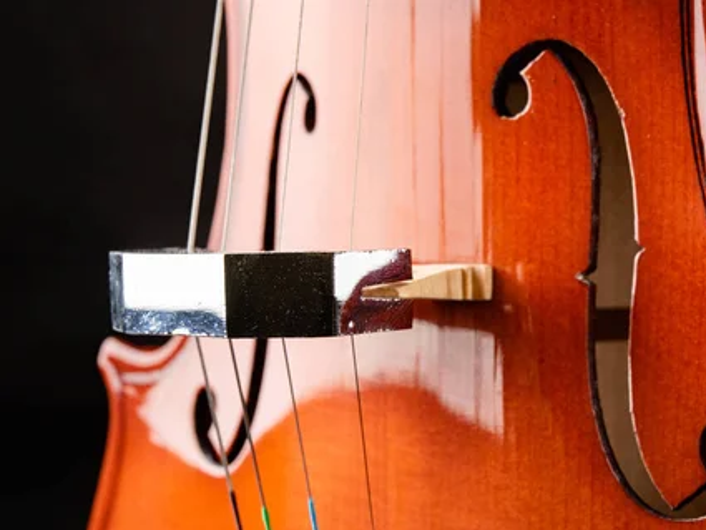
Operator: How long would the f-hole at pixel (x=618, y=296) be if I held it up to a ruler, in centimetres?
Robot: 7.1 cm
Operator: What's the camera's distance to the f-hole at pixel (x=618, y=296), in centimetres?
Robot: 27.6 cm
